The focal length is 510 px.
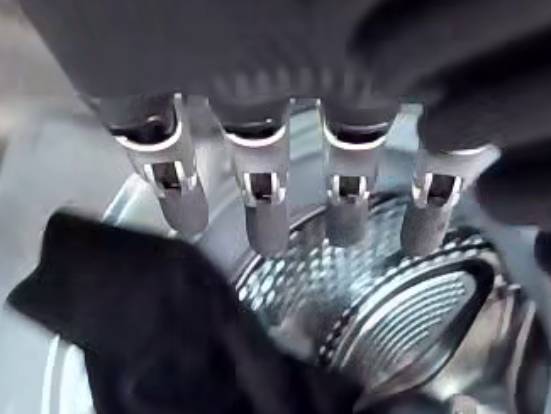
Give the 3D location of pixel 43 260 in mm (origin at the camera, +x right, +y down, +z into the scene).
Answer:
(-183, 46, 444)

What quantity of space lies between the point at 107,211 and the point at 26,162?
183 mm

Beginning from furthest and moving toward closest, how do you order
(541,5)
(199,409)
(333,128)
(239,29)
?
1. (199,409)
2. (333,128)
3. (239,29)
4. (541,5)

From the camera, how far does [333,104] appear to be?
0.099m

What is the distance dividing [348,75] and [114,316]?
349 mm

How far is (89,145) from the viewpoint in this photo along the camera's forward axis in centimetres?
54.8

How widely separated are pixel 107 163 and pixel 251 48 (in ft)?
1.502

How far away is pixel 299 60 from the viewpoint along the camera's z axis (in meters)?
0.084

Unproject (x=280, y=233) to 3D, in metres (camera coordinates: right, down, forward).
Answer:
(0.002, 0.009, 0.169)

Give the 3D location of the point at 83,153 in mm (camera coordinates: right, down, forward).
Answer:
(-180, -46, 549)

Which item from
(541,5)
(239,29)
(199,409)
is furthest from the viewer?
(199,409)

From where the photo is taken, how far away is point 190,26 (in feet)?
0.269

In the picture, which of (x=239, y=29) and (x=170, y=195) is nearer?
(x=239, y=29)

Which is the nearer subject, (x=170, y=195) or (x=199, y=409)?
(x=170, y=195)

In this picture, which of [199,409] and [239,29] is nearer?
[239,29]

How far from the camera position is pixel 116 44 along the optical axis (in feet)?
0.289

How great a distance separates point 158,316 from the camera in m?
0.380

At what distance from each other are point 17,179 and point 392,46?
2.012 feet

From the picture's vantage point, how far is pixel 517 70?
63 mm

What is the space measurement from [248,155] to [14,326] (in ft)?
1.526

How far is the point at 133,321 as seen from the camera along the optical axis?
38.4 cm

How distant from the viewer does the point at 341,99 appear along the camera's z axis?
0.092 metres

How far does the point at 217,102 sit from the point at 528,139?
6.2 cm
